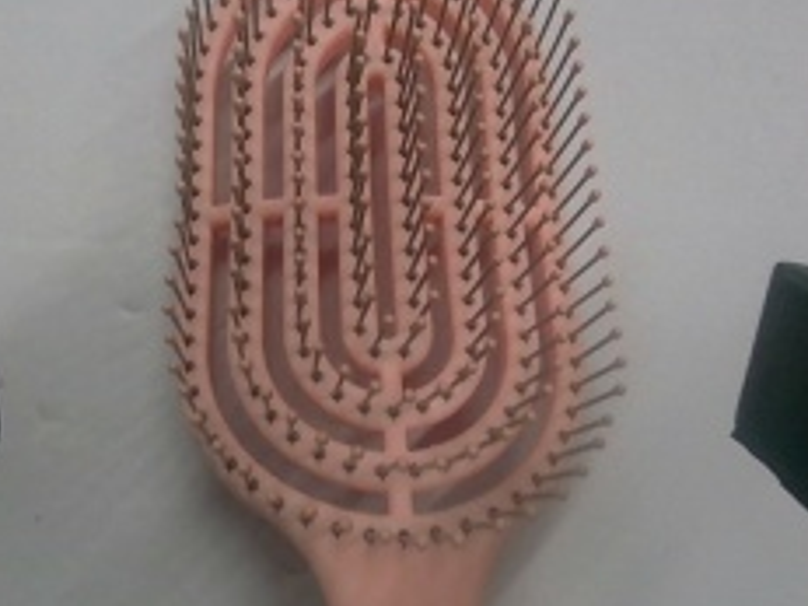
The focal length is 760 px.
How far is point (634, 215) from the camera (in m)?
0.153
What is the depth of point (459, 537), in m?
0.110
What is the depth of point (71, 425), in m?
0.134
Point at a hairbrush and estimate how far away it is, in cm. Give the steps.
Position in the image: (393, 264)
Edge pixels: (173, 332), (617, 332)
Apparent size = 617 − 173 = 444 px
Real size ≈ 8.3 cm
Depth = focal length × real size ÷ apparent size = 760 × 8.3 ÷ 444 = 14.2 cm
